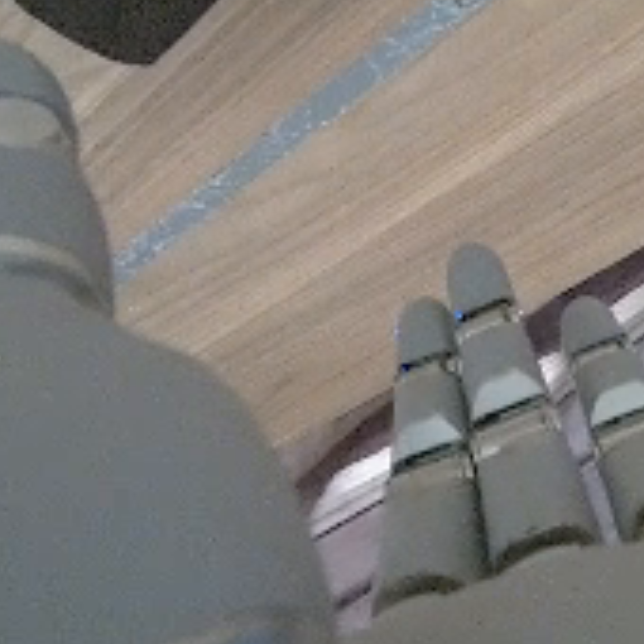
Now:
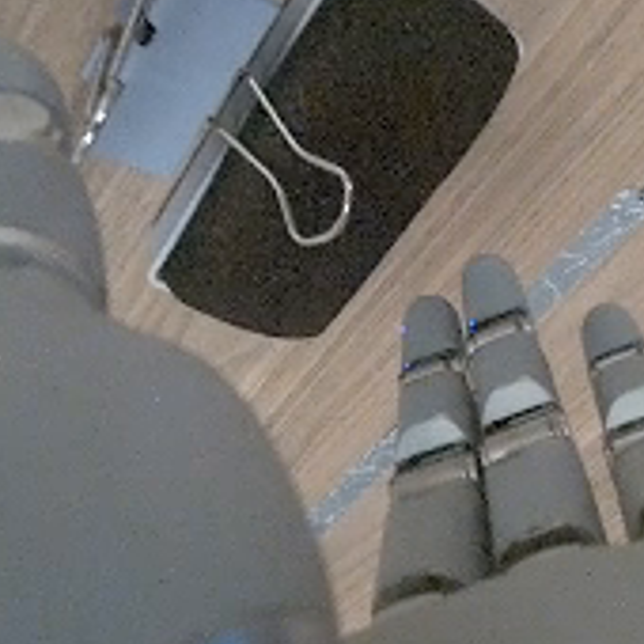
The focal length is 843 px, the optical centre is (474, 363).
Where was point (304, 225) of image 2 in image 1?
out of view
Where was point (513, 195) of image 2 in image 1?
out of view
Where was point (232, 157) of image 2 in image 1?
out of view
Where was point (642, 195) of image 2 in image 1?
out of view
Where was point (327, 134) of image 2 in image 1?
out of view
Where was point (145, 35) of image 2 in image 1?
out of view
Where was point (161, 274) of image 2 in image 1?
out of view
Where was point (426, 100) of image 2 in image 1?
out of view
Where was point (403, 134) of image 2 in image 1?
out of view
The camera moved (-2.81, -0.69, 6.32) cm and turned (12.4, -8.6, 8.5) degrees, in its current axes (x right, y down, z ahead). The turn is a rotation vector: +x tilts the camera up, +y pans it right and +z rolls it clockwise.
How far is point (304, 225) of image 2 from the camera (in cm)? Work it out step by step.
Match in image 1: out of view, so can't triangulate
Depth by eye ≈ 22.8 cm
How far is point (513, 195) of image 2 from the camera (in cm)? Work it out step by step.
Match in image 1: out of view, so can't triangulate
Depth by eye ≈ 28.6 cm
